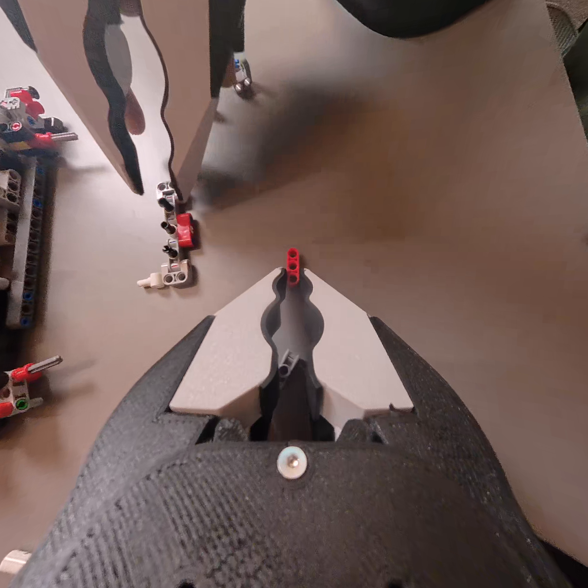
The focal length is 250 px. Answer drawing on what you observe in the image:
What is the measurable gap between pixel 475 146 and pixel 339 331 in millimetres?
177

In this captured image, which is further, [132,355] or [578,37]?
[578,37]

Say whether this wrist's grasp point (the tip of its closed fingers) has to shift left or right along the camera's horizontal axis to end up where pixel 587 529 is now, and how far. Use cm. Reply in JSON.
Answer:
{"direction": "right", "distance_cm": 14.8}

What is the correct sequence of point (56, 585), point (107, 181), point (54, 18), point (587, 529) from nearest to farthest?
point (56, 585) → point (54, 18) → point (587, 529) → point (107, 181)

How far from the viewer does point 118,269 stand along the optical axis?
163mm

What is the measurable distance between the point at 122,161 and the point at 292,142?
0.11 meters

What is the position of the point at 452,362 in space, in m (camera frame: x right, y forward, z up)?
(0.092, 0.143, -0.040)

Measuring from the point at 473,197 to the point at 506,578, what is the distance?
7.29 inches

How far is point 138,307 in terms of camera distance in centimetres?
15.8

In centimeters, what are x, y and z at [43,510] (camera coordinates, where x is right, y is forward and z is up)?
(-13.9, 13.7, -12.0)

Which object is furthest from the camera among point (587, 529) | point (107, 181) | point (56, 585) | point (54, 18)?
point (107, 181)

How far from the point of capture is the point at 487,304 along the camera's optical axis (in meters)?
0.15

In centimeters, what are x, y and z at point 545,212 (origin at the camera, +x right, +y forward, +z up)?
(16.1, 15.8, 5.2)

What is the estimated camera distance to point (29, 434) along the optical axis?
5.70 inches

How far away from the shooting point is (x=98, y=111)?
0.377 ft

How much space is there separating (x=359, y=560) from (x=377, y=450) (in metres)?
0.02

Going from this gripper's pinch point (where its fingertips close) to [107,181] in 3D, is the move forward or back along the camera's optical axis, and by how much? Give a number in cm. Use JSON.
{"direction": "forward", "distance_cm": 2.4}

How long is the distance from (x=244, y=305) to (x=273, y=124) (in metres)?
0.15

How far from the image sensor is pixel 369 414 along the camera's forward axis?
0.06 meters

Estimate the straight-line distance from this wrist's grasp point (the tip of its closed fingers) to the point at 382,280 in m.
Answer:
0.06

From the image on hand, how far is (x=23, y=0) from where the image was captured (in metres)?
0.09

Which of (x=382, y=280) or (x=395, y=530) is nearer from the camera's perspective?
(x=395, y=530)

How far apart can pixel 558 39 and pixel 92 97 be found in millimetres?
425

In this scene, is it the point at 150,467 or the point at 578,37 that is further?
the point at 578,37

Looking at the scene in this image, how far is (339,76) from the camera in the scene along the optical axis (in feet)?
0.61

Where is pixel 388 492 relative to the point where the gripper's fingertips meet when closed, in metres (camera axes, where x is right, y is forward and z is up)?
(0.018, -0.107, -0.052)

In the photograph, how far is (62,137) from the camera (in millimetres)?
163
